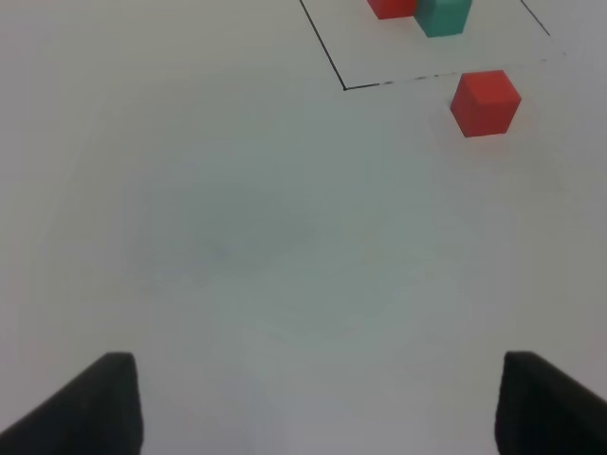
Between the red block at pixel x=486, y=103 and the spot at pixel x=418, y=15, the lens is nearest to the red block at pixel x=486, y=103.
The depth of the spot at pixel x=230, y=56 exceeds that of the spot at pixel x=319, y=223 by 117 millimeters.
Relative to the camera, the spot at pixel x=313, y=290 sits at a depth of 410 millimeters.
The spot at pixel x=503, y=212 sits 458 millimeters from the camera.
The distance from the camera to the spot at pixel x=505, y=150 is 499 millimeters.
From the viewpoint of this photo, the spot at pixel x=310, y=421 is 354 millimeters away.
